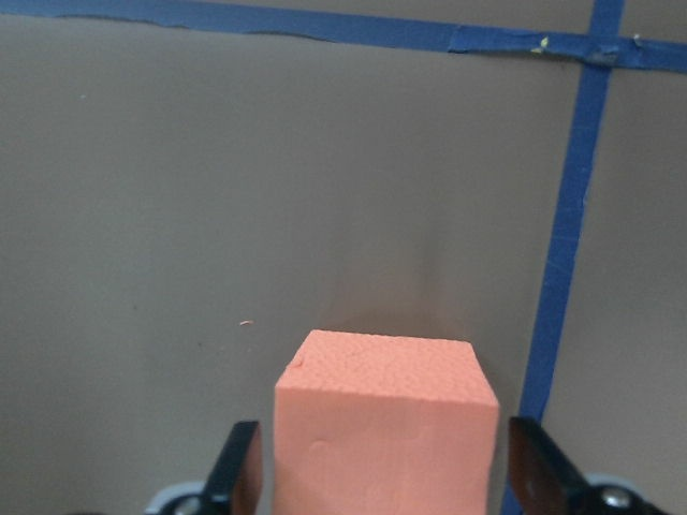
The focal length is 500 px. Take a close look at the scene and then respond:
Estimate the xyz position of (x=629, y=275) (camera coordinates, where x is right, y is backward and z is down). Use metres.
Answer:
(0.101, -0.176, 0.006)

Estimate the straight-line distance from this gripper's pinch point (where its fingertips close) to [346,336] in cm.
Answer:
3.8

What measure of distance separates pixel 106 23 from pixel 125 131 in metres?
0.04

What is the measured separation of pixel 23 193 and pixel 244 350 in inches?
4.15

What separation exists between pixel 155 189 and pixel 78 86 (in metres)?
0.05

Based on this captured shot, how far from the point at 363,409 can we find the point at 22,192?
0.16 metres

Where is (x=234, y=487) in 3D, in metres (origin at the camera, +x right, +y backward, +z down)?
(-0.026, -0.116, 0.053)

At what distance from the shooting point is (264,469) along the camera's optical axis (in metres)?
0.20

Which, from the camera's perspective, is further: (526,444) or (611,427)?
(611,427)

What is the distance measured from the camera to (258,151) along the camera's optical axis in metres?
0.18

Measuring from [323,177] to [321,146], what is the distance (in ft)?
0.04

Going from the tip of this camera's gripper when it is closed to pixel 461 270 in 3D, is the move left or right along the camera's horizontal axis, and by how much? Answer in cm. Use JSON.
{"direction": "right", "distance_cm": 3.0}

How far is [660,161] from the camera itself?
171mm

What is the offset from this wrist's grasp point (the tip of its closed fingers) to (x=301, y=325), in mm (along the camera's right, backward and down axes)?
(-29, -28, -33)

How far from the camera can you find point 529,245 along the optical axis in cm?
17.8

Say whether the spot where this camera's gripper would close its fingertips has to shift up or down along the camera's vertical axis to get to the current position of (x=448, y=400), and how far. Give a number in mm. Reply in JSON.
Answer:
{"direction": "up", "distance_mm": 22}

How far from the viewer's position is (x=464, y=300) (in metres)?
0.18

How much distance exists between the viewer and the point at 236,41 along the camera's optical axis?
7.06 inches

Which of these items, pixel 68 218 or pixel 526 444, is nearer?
pixel 526 444

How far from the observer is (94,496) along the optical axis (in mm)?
204

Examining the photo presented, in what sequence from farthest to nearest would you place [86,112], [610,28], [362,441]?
[86,112], [610,28], [362,441]

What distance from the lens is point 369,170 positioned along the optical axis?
0.18 m

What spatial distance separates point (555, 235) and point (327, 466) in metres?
0.11

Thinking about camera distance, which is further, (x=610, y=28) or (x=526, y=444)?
(x=610, y=28)

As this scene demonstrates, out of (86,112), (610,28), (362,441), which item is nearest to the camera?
(362,441)

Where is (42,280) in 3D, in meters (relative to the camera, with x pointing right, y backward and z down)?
(-0.119, -0.196, 0.008)

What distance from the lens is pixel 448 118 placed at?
0.18 meters
